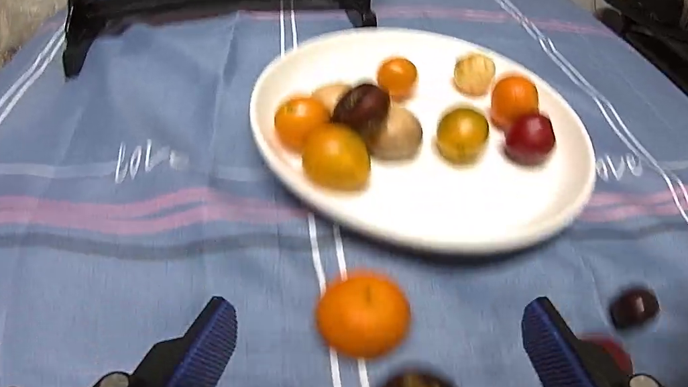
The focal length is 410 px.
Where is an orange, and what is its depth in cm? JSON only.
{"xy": [361, 315], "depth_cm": 17.5}
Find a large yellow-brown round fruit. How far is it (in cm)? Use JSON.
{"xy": [334, 152], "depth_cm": 23.5}
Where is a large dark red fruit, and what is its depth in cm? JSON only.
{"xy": [528, 139], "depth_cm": 27.9}
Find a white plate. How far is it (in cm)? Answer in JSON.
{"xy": [491, 206], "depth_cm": 26.6}
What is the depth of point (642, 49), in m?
1.041
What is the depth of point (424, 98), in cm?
34.7
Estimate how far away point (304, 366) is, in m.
0.182
